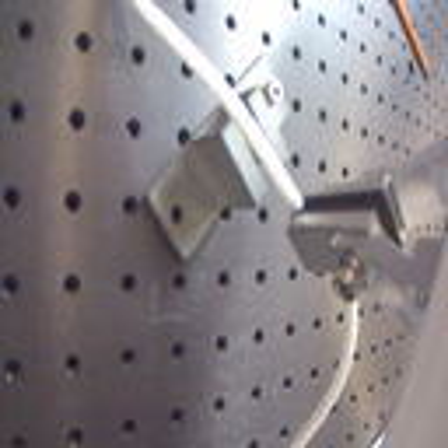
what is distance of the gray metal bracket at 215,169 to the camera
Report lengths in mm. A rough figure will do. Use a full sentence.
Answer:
The gray metal bracket at 215,169 has a depth from the camera of 159 mm.
